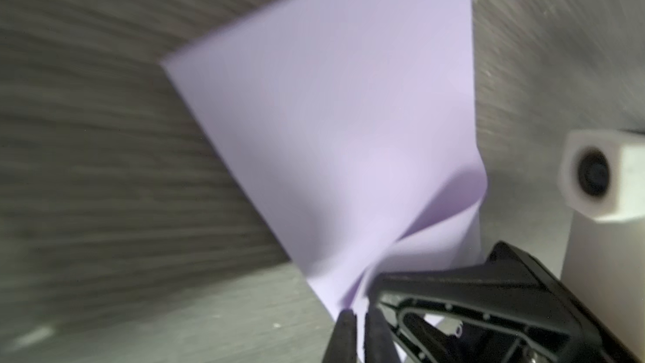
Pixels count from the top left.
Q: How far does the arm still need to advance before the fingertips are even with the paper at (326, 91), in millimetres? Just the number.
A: 24
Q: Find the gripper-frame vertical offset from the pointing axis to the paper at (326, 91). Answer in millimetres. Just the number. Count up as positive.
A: 66
